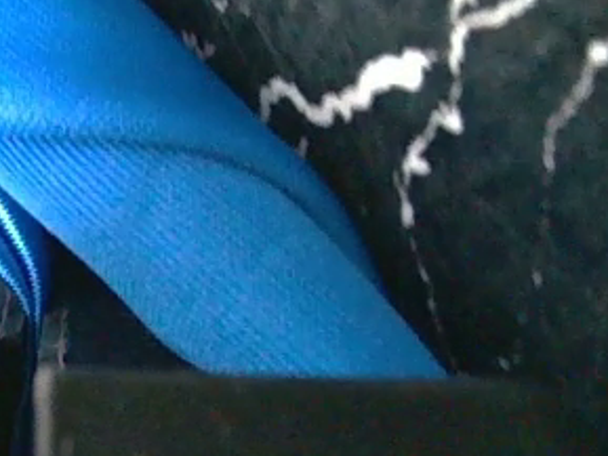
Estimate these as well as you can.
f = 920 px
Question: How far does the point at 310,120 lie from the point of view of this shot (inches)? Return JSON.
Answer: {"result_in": 3.0}

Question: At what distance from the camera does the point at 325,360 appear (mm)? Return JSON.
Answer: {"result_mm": 72}

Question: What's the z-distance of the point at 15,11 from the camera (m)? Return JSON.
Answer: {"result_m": 0.075}

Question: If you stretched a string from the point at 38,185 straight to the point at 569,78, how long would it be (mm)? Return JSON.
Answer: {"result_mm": 43}

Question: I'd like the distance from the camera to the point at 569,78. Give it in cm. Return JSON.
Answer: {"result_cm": 5.1}

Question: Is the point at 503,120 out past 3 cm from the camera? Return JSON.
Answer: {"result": true}

